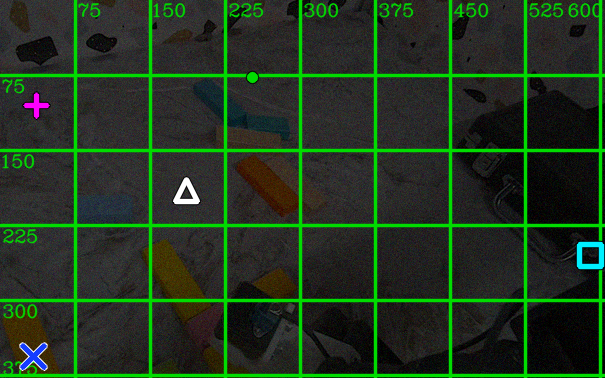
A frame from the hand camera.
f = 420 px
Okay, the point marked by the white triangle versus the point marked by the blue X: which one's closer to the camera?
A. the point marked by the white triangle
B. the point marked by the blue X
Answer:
B
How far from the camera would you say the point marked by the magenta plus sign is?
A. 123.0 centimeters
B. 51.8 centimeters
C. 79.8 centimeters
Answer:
B
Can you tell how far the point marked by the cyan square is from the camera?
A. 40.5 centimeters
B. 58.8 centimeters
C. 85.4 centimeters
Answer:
B
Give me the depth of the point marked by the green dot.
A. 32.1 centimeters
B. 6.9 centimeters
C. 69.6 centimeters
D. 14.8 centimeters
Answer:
C
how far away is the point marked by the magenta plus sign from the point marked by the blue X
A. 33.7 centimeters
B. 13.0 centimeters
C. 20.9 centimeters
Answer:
A
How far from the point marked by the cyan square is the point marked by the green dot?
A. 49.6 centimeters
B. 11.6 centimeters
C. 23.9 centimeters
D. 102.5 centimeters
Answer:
A
